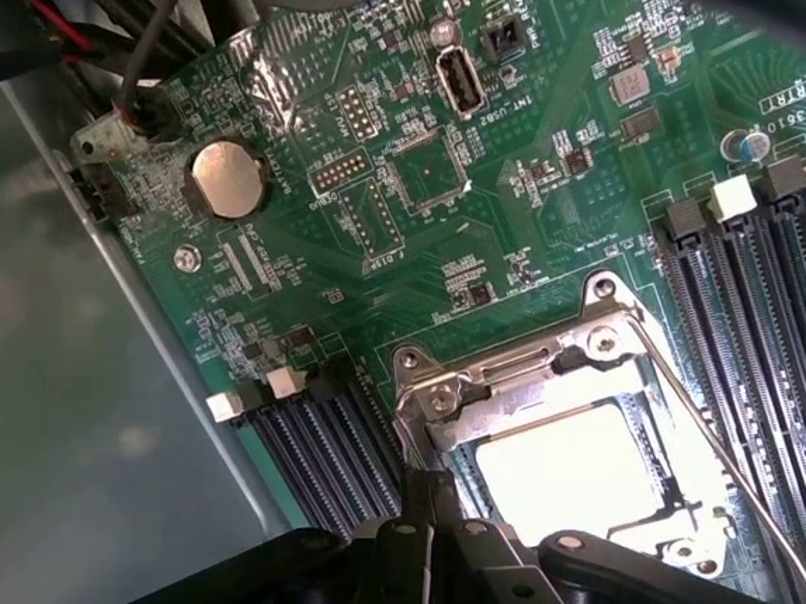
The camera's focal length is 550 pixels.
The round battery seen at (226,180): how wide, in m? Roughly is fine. 0.02
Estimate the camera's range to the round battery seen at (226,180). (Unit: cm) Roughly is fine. 15
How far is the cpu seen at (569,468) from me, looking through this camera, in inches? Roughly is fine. 6
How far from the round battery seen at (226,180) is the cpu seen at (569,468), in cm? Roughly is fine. 12
